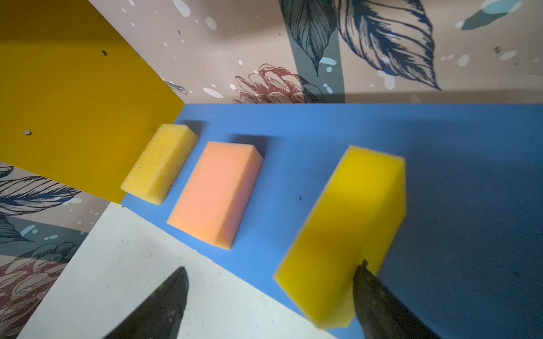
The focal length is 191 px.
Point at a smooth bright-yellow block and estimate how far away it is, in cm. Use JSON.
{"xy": [349, 229], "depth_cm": 9.8}
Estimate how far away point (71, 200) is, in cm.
55.8
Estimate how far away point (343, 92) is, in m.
0.368
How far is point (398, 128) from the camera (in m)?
0.181
